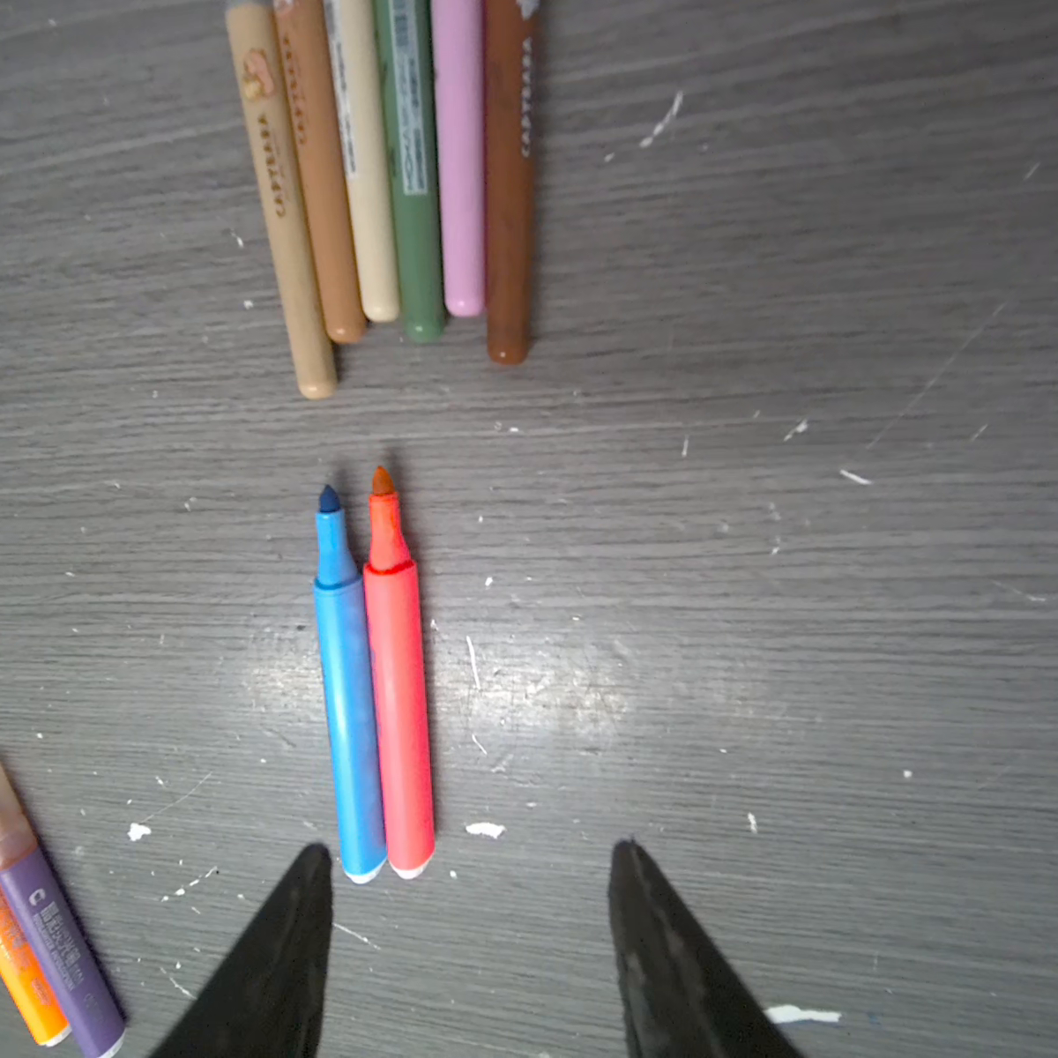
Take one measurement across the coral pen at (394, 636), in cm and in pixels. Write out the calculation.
Actual size ≈ 12.1 cm
Opposite edges: (382, 467), (413, 877)
Size in pixels = sqrt((413 - 382)^2 + (877 - 467)^2) = 411 px
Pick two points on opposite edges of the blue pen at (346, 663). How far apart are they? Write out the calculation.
Actual size ≈ 12.1 cm
Opposite edges: (328, 486), (368, 880)
Size in pixels = sqrt((368 - 328)^2 + (880 - 486)^2) = 396 px
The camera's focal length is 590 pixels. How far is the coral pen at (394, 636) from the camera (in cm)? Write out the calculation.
Distance from the camera = focal length * actual size / size in pixels = 590 * 12.1 / 411 = 17.4 cm
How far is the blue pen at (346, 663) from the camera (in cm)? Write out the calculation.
Distance from the camera = focal length * actual size / size in pixels = 590 * 12.1 / 396 = 18.0 cm
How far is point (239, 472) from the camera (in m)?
0.175
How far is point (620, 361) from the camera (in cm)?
14.6
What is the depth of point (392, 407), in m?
0.161
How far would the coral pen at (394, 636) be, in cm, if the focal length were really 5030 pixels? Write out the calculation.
Distance from the camera = focal length * actual size / size in pixels = 5030 * 12.1 / 411 = 148.1 cm
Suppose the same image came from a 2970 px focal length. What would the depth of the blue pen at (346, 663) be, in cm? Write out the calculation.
Distance from the camera = focal length * actual size / size in pixels = 2970 * 12.1 / 396 = 90.8 cm
